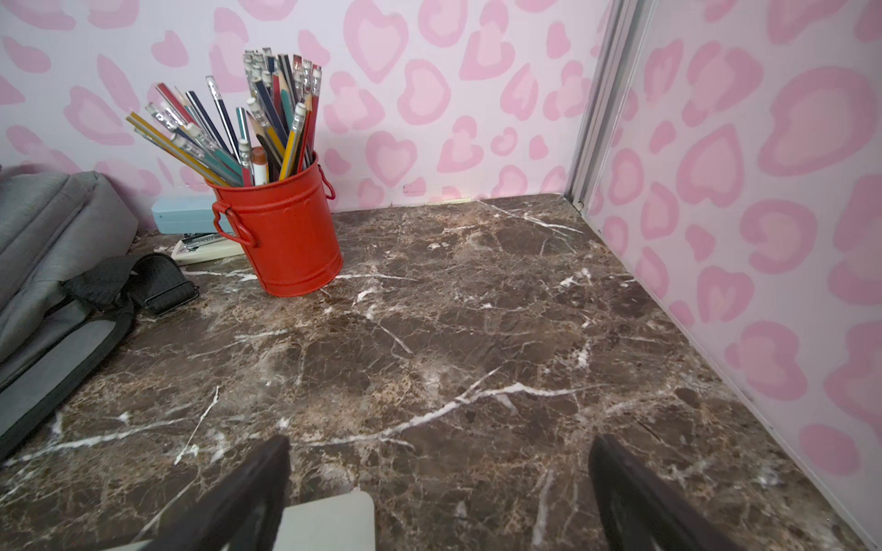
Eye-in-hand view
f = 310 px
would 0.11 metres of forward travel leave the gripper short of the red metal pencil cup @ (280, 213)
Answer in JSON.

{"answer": true}

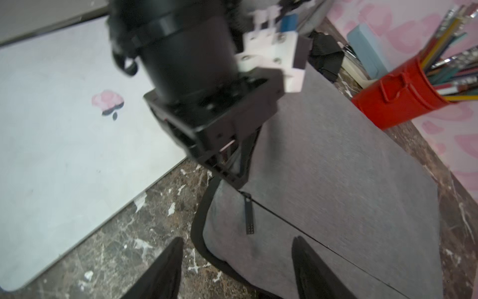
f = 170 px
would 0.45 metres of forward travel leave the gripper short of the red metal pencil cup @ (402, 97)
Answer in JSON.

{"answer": false}

